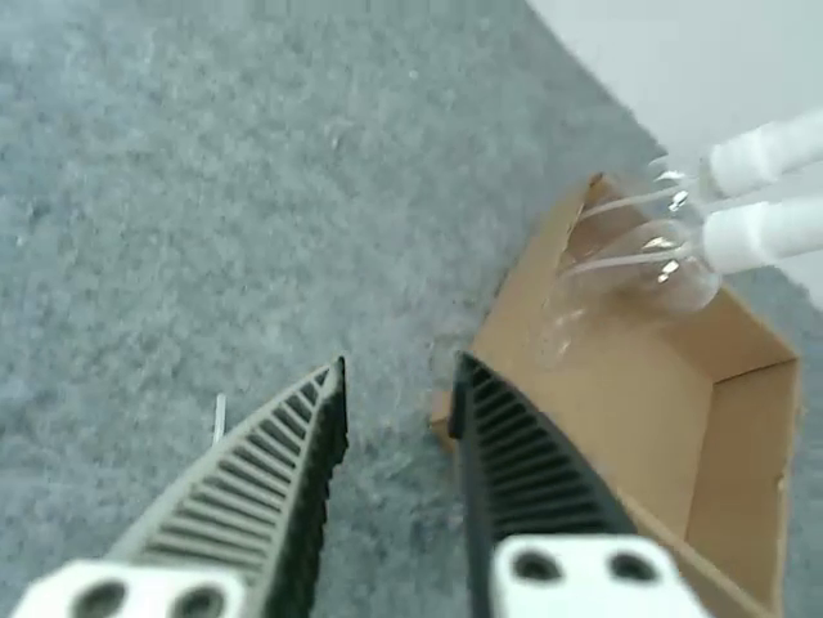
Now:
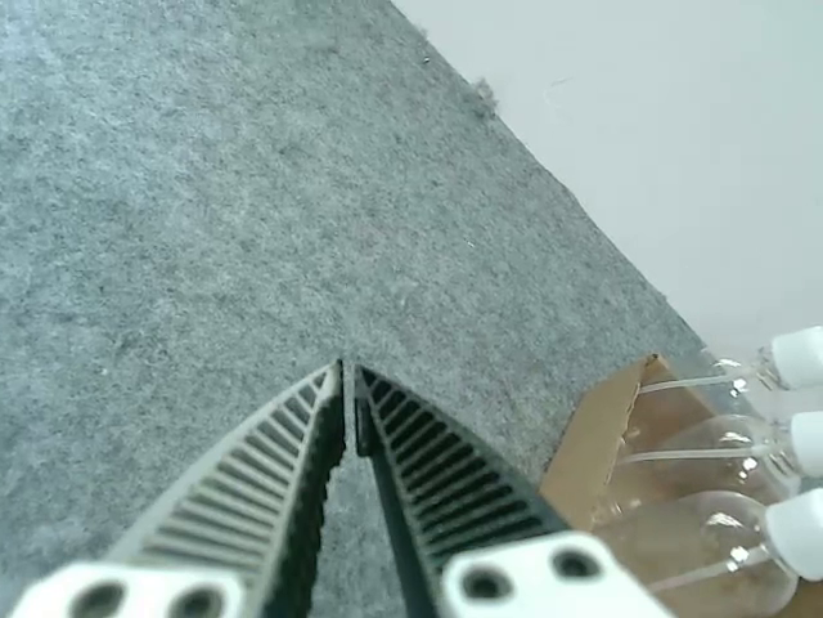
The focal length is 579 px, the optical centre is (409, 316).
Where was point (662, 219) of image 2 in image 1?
[638, 25]
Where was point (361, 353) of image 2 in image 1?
[296, 201]
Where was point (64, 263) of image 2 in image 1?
out of view
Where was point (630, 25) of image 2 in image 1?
out of view
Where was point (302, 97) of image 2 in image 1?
out of view
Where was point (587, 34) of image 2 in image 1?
out of view
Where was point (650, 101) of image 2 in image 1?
out of view
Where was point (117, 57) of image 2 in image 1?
out of view
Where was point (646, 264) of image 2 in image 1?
[623, 80]
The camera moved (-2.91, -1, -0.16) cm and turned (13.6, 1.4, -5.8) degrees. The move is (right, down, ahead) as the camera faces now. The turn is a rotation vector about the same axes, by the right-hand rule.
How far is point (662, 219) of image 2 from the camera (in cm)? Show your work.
Same point in image 1: (638, 25)
Lens distortion: small
With the camera's turn undone = (638, 25) rotated by (-13.6, -1.4, 5.8) degrees = (624, 204)
Disparity in x = 624 - 662 = -38 px
Pixels from centre = 624 - 409 = 215 px
Depth = (focal length * move right - pixels from centre * move ahead) / disparity = (579 * (-2.91) - 215 * (-0.16)) / (-38) = (-1684.89 - (-34.4)) / (-38) = -1650.49 / (-38) = 43.4 cm
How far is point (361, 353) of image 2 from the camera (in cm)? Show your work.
Same point in image 1: (296, 201)
Lens distortion: small
With the camera's turn undone = (296, 201) rotated by (-13.6, -1.4, 5.8) degrees = (289, 328)
Disparity in x = 289 - 361 = -72 px
Pixels from centre = 289 - 409 = -120 px
Depth = (focal length * move right - pixels from centre * move ahead) / disparity = (579 * (-2.91) - (-120) * (-0.16)) / (-72) = (-1684.89 - 19.2) / (-72) = -1704.09 / (-72) = 23.7 cm
